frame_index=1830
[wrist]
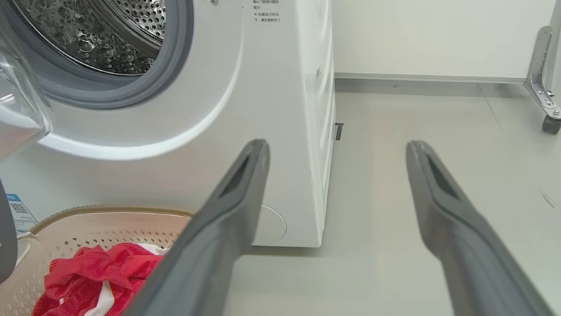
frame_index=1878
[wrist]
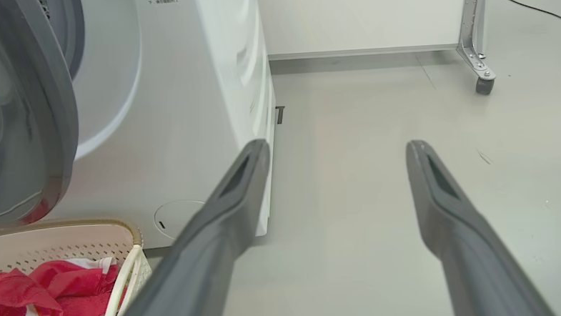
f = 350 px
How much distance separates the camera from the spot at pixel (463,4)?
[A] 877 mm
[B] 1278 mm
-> A
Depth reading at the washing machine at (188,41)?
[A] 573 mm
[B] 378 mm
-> B
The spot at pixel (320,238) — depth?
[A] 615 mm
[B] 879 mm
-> A
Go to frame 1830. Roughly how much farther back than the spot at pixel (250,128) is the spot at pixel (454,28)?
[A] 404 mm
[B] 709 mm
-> A
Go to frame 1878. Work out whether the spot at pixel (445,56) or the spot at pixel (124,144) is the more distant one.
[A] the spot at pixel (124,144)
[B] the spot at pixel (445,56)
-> B
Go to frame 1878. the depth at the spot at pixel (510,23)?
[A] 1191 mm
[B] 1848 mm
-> A
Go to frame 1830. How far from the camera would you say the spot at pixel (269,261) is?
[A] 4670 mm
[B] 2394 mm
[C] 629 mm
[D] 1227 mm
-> C
